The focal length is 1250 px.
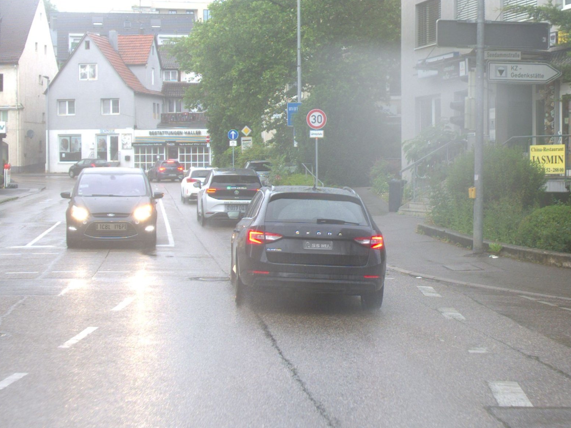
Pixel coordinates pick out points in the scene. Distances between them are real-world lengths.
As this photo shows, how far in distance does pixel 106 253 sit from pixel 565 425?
15304mm

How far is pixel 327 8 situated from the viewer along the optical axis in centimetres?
5165

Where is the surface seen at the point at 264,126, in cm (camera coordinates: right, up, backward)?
(-112, 455, -6568)

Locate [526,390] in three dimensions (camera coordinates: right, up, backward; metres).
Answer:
(1.88, -1.37, -9.78)

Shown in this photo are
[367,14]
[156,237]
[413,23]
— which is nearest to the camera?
[156,237]

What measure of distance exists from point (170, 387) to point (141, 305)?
5564mm

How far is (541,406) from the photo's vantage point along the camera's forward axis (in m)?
9.04

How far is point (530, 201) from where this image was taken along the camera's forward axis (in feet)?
88.9

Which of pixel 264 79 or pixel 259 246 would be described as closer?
pixel 259 246

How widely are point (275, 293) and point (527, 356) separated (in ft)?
10.7

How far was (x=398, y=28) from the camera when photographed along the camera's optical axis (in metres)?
49.1

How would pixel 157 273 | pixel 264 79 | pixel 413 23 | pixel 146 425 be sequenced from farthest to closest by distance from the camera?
1. pixel 264 79
2. pixel 413 23
3. pixel 157 273
4. pixel 146 425

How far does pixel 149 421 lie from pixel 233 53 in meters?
43.0

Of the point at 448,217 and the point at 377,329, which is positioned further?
the point at 448,217

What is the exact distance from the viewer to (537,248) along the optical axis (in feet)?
72.5

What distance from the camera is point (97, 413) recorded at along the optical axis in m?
8.33

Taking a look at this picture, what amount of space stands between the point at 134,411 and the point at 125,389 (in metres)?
0.70

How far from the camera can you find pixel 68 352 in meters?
11.1

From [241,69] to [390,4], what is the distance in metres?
6.52

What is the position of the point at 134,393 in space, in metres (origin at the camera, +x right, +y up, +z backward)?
(-1.08, -1.28, -9.00)

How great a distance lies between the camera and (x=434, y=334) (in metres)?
13.2

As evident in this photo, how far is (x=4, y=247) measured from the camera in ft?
81.5

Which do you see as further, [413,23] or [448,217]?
[413,23]
